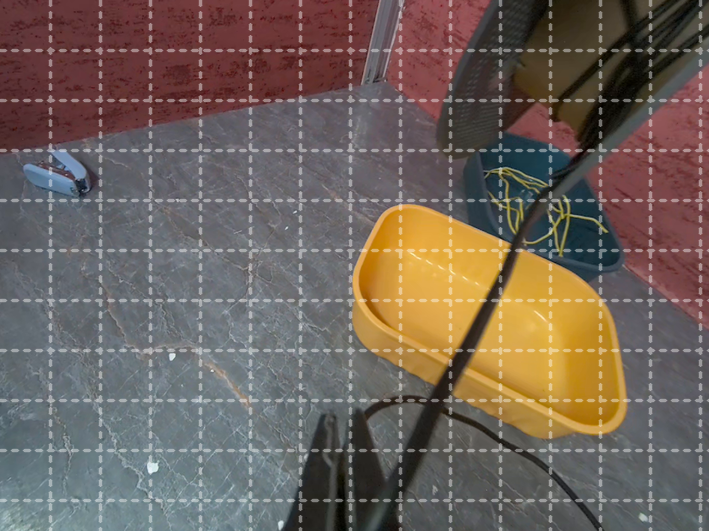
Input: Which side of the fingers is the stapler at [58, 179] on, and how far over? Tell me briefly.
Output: Looks like 0.306 metres to the left.
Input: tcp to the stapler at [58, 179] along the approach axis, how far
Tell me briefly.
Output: About 0.314 metres, forward only.
